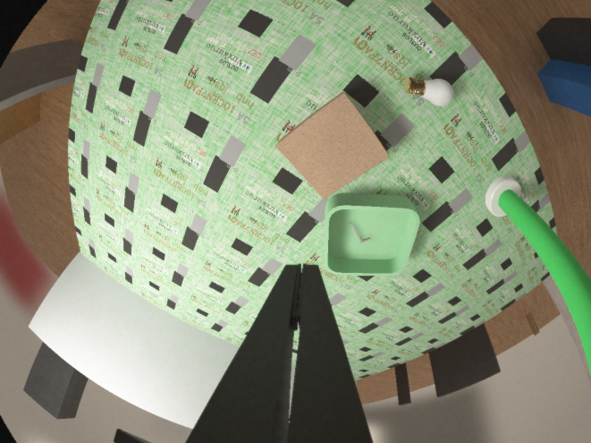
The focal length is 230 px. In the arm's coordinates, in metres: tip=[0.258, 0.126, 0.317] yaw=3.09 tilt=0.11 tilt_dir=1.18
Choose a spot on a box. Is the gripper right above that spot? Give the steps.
Box: at (333, 146)
Where the gripper would land: (321, 144)
Error right in the image ≈ 0.016 m
Error up in the image ≈ -0.003 m
Image right, in the arm's axes = (cos(yaw), sin(yaw)) = (cos(3.09), sin(3.09)) = (-0.999, 0.052)
Image up, in the arm's axes = (-sin(yaw), cos(yaw)) = (-0.052, -0.999)
Move = error right × image right + error up × image up = 0.016 × (-0.999, 0.052) + (-0.003) × (-0.052, -0.999) = (-0.016, 0.004) m
New position = tip + move = (0.258, 0.126) + (-0.016, 0.004) = (0.242, 0.130) m
Length of the move = √((-0.016)² + 0.004²) = 0.016 m
Lined up (within 0.02 m)? 0.016 < 0.02, so yes
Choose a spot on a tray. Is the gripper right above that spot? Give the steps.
Tray: at (373, 225)
Where the gripper would land: (321, 144)
Error right in the image ≈ 0.097 m
Error up in the image ≈ -0.167 m
Image right, in the arm's axes = (cos(yaw), sin(yaw)) = (cos(3.09), sin(3.09)) = (-0.999, 0.052)
Image up, in the arm's axes = (-sin(yaw), cos(yaw)) = (-0.052, -0.999)
Move = error right × image right + error up × image up = 0.097 × (-0.999, 0.052) + (-0.167) × (-0.052, -0.999) = (-0.088, 0.172) m
New position = tip + move = (0.258, 0.126) + (-0.088, 0.172) = (0.170, 0.298) m
Length of the move = √((-0.088)² + 0.172²) = 0.193 m
Lined up (within 0.02 m)? 0.193 ≥ 0.02, so no
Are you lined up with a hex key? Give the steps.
Hex key: at (358, 234)
Where the gripper would land: (321, 144)
Error right in the image ≈ 0.069 m
Error up in the image ≈ -0.188 m
Image right, in the arm's axes = (cos(yaw), sin(yaw)) = (cos(3.09), sin(3.09)) = (-0.999, 0.052)
Image up, in the arm's axes = (-sin(yaw), cos(yaw)) = (-0.052, -0.999)
Move = error right × image right + error up × image up = 0.069 × (-0.999, 0.052) + (-0.188) × (-0.052, -0.999) = (-0.059, 0.191) m
New position = tip + move = (0.258, 0.126) + (-0.059, 0.191) = (0.199, 0.317) m
Length of the move = √((-0.059)² + 0.191²) = 0.200 m
Lined up (within 0.02 m)? 0.200 ≥ 0.02, so no
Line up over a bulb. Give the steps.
Bulb: at (430, 89)
Where the gripper would land: (321, 144)
Error right in the image ≈ 0.152 m
Error up in the image ≈ 0.090 m
Image right, in the arm's axes = (cos(yaw), sin(yaw)) = (cos(3.09), sin(3.09)) = (-0.999, 0.052)
Image up, in the arm's axes = (-sin(yaw), cos(yaw)) = (-0.052, -0.999)
Move = error right × image right + error up × image up = 0.152 × (-0.999, 0.052) + 0.090 × (-0.052, -0.999) = (-0.157, -0.082) m
New position = tip + move = (0.258, 0.126) + (-0.157, -0.082) = (0.101, 0.044) m
Length of the move = √((-0.157)² + (-0.082)²) = 0.177 m
Lined up already (within 0.02 m)? 0.177 ≥ 0.02, so no
